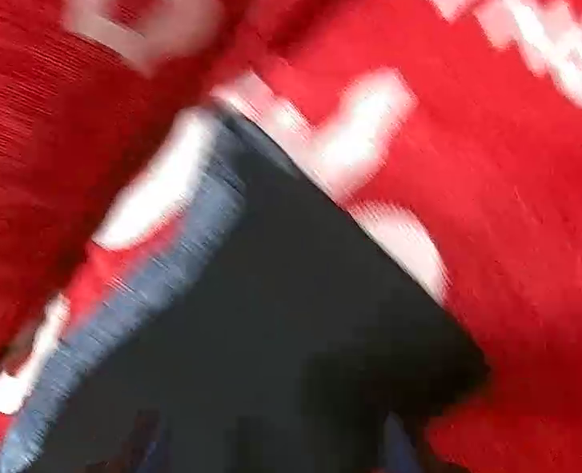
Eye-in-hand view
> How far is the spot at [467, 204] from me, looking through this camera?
0.174 meters, roughly.
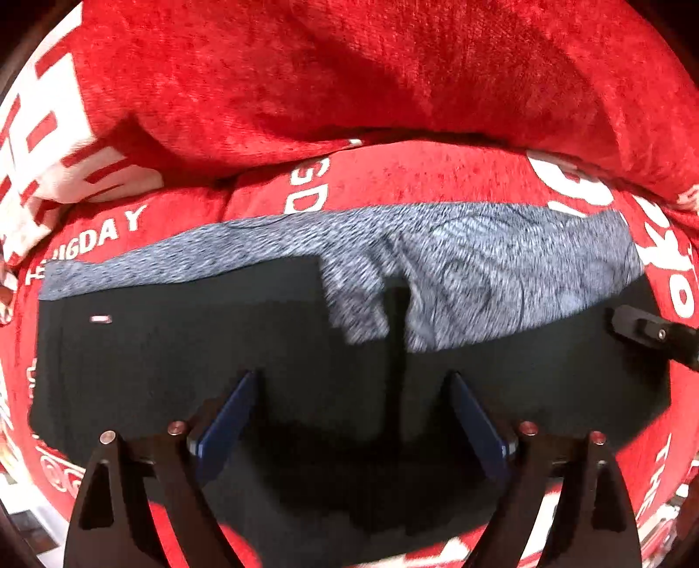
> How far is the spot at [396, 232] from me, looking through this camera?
0.139 meters, roughly.
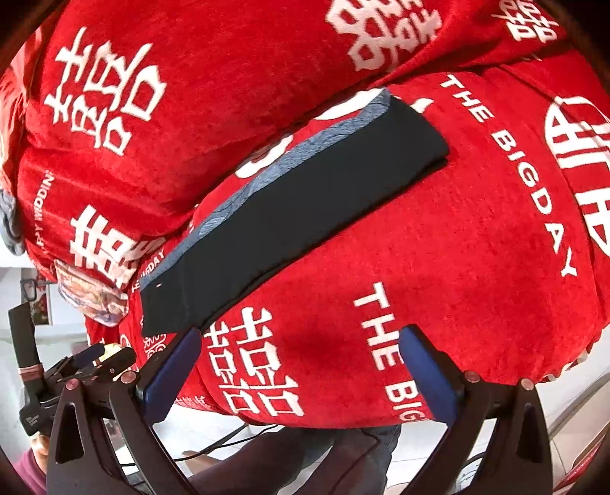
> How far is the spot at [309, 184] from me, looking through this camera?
0.329 meters, roughly.
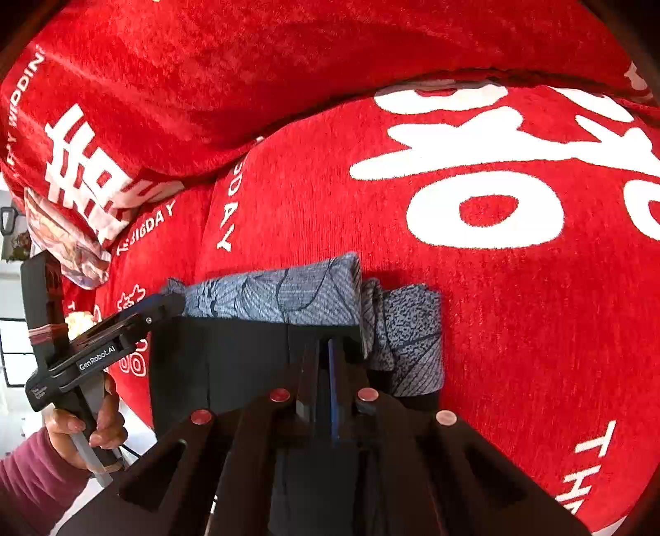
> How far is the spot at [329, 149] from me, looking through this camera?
0.227 meters, roughly.
